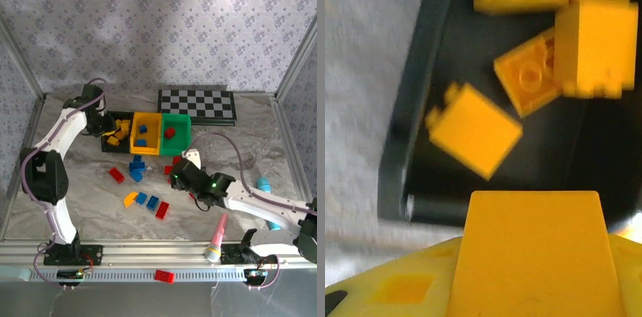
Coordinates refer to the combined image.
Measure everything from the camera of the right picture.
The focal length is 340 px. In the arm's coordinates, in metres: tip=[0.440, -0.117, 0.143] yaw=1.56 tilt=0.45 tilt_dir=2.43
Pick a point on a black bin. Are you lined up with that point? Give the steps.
Black bin: pixel (416, 92)
Going straight down, the gripper lands at: (482, 177)
Offset right in the picture ≈ -0.030 m
Offset up in the picture ≈ 0.045 m
Picture right, in the arm's axes = (cos(yaw), sin(yaw)) = (cos(1.56), sin(1.56)) = (0.011, 1.000)
Picture up, in the arm's axes = (-sin(yaw), cos(yaw)) = (-1.000, 0.011)
Move = offset right × picture right + offset up × picture up = -0.030 × (0.011, 1.000) + 0.045 × (-1.000, 0.011) = (-0.045, -0.030) m
Goal = tip + move = (0.440, -0.117) + (-0.045, -0.030) = (0.395, -0.147) m
Length of the move = √((-0.045)² + (-0.030)²) = 0.054 m
Lined up (within 0.02 m)? 0.054 ≥ 0.02, so no
